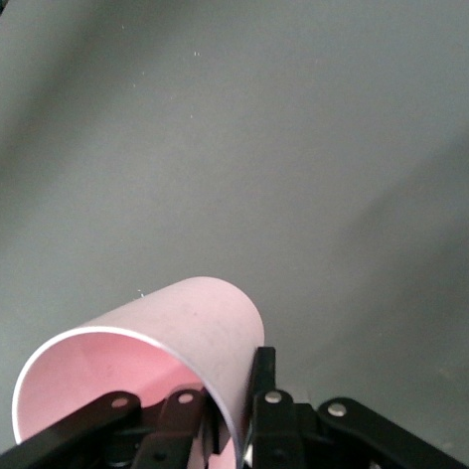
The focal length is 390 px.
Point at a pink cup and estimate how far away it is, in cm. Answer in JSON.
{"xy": [192, 332], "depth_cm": 12.5}
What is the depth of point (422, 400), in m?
0.628
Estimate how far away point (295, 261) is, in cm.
58.7
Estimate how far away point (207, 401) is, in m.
0.118
